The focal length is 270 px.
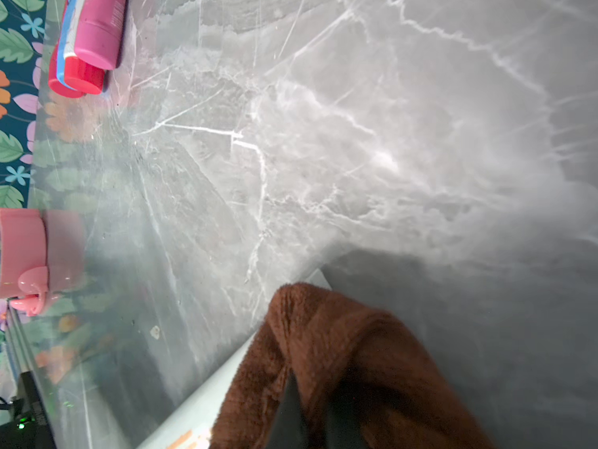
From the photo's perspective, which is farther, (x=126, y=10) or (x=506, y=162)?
(x=126, y=10)

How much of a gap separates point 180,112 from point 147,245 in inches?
3.56

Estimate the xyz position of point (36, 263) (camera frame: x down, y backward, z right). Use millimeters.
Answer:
(49, -368, -353)

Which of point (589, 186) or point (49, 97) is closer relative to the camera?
point (589, 186)

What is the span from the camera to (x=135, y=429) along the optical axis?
19.7 cm

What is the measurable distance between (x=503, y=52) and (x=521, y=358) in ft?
0.26

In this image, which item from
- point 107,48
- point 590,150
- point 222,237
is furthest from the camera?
point 107,48

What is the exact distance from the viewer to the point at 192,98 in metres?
0.16

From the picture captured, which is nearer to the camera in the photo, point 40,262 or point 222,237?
point 222,237

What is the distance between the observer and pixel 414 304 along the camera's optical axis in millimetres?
85

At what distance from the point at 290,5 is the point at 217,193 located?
0.09 metres

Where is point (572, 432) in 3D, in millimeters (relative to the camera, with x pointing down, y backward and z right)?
(47, -64, 66)

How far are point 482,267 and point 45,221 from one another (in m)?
0.51

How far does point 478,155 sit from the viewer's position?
0.246ft

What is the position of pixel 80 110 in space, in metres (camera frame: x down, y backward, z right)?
(-0.118, -0.298, -0.242)

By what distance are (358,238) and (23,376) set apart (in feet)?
1.80

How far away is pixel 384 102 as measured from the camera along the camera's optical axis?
0.09 meters

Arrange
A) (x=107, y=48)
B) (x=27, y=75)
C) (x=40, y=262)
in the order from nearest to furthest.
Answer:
(x=107, y=48) → (x=40, y=262) → (x=27, y=75)

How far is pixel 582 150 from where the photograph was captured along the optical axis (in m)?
0.06

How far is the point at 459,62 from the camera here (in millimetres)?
78

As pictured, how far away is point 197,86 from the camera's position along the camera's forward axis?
0.16 metres

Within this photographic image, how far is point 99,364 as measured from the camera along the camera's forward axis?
24.2 cm

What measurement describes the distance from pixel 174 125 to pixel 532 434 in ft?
0.69
